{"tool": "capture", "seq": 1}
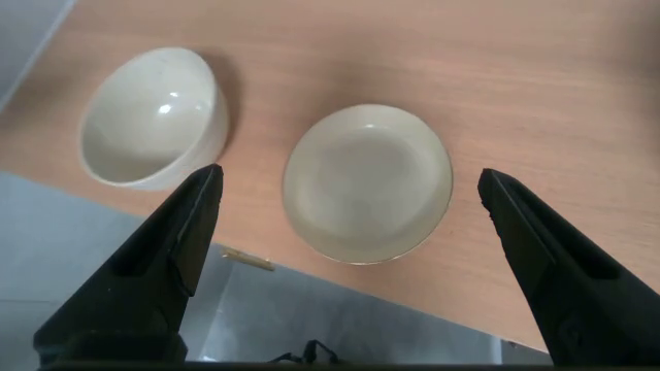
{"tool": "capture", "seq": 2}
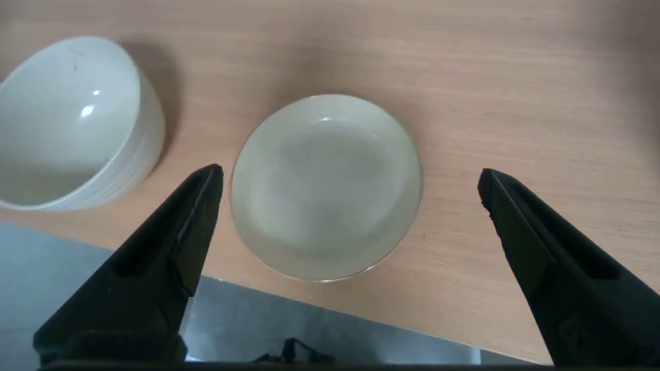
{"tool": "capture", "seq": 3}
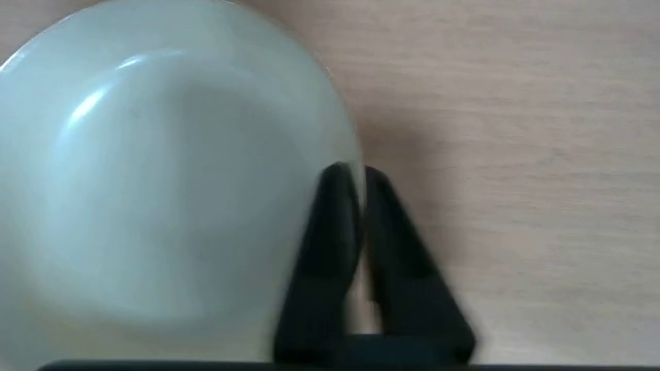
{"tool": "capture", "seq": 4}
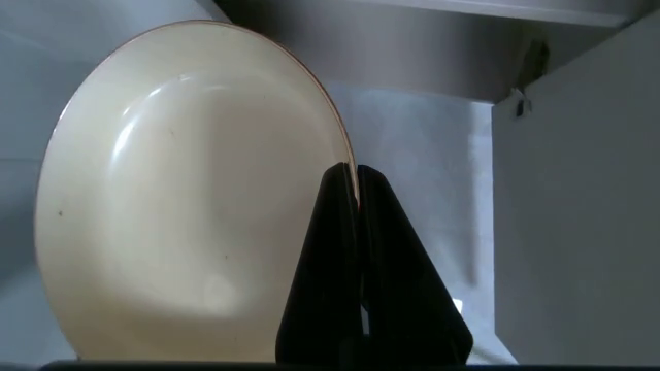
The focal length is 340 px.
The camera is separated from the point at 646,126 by 28 centimeters.
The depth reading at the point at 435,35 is 58 centimeters.
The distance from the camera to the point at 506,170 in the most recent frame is 54 centimeters.
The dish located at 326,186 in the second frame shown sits 28 centimeters from the camera.
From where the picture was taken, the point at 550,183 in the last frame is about 42 centimeters away.
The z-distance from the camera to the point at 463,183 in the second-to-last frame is 14 centimeters.
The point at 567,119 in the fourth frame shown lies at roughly 38 centimeters from the camera.
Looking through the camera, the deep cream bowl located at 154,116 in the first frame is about 38 centimeters away.
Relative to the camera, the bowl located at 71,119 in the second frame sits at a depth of 32 centimeters.
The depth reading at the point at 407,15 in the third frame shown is 15 centimeters.
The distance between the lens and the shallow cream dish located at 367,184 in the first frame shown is 32 centimeters.
